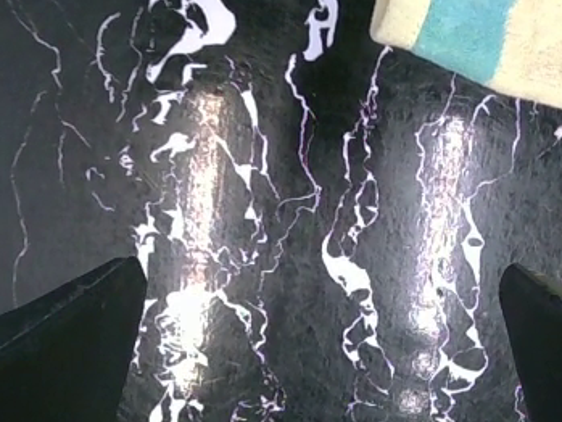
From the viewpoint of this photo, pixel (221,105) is 0.296 meters away.
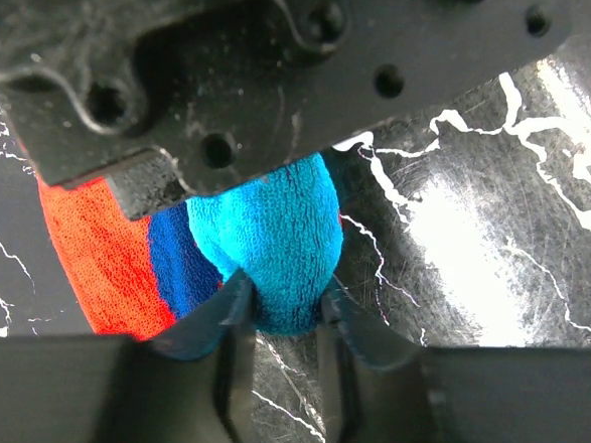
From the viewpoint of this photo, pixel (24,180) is 0.177 meters away.
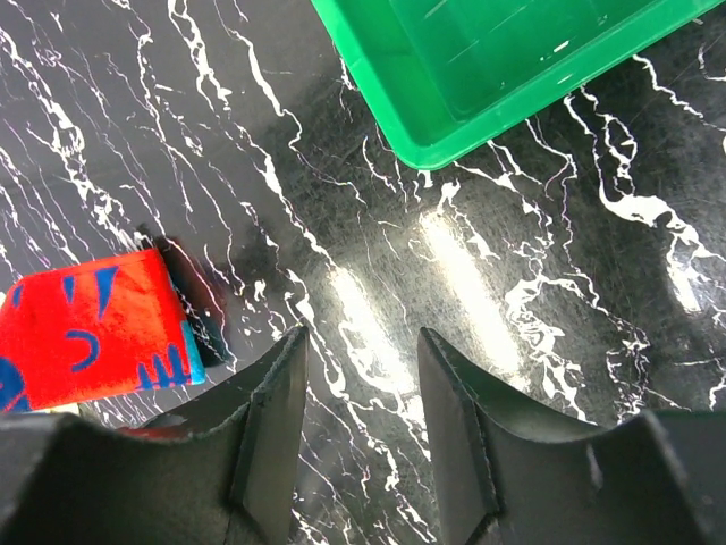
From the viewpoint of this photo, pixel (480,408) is 0.080 meters away.
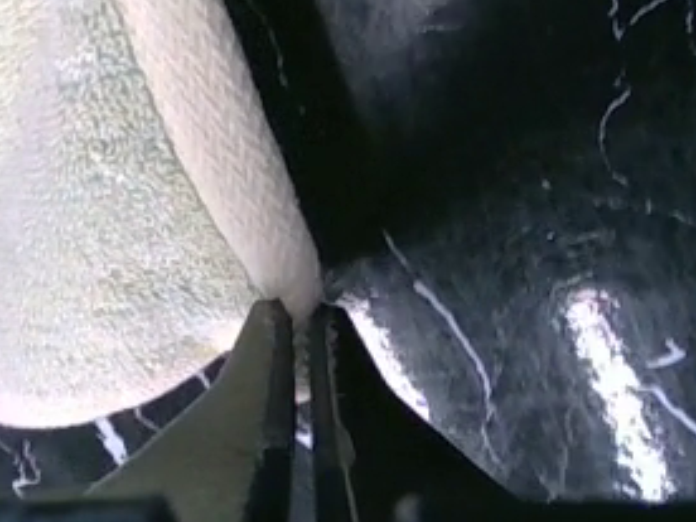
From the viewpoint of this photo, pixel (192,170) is 0.141 meters away.
